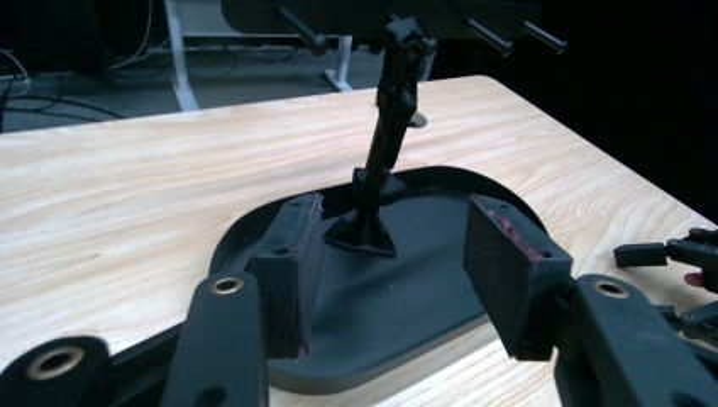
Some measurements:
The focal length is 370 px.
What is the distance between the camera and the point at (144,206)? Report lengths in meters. 0.31 meters
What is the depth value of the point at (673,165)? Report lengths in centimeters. 76 centimeters
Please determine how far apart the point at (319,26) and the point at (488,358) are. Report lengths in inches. 10 inches
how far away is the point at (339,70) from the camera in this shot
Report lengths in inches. 70 inches
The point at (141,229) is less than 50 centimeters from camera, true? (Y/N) Y
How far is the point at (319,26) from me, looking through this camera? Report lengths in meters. 0.19 meters
